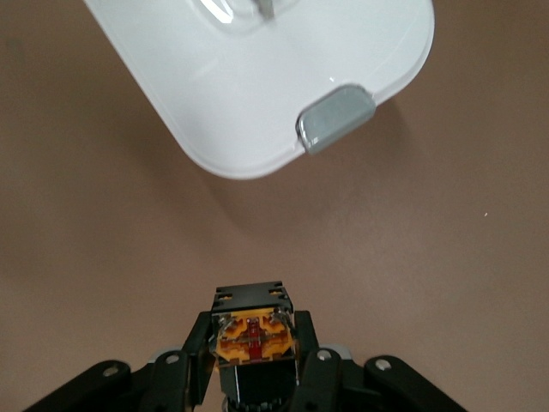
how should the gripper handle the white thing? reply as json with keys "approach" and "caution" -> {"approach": "move up to the near edge slowly and use a gentle grip", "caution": "the surface looks smooth and glossy, so it could slip, and the grey tab might move"}
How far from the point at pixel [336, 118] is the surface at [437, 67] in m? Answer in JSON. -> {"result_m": 0.241}
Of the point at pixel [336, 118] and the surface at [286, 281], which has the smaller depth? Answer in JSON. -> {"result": "point at pixel [336, 118]"}
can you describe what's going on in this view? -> a white plastic object with rounded corners and a grey tab on its edge sits at the top of the view, on a plain brown surface. the dark gripper comes in from the bottom, with orange and black parts in the middle. nothing is being held that i can see.
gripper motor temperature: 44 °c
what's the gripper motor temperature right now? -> the gripper motor is at 44 °c.
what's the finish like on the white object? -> smooth and glossy
